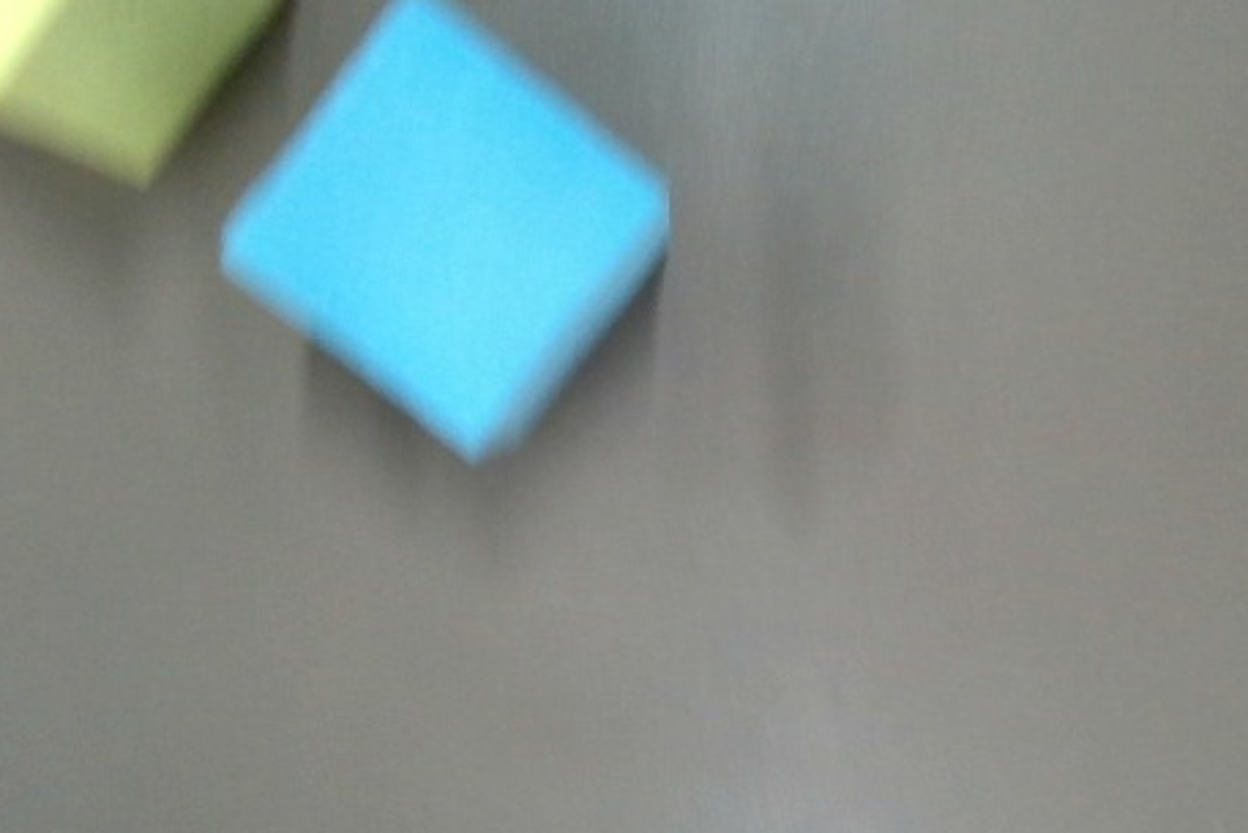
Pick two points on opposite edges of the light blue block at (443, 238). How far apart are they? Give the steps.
True span ≈ 6.3 cm
Opposite edges: (349, 362), (557, 90)
Span in the image = √((557 − 349)² + (362 − 90)²) = 342 px
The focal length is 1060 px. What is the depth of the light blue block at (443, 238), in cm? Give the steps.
Distance = focal length × true span ÷ span in the image = 1060 × 6.3 ÷ 342 = 19.5 cm
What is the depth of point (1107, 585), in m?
0.276
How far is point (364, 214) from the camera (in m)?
0.194
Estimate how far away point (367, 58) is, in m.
0.191
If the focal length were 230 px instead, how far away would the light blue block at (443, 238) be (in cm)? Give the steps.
Distance = focal length × true span ÷ span in the image = 230 × 6.3 ÷ 342 = 4.2 cm
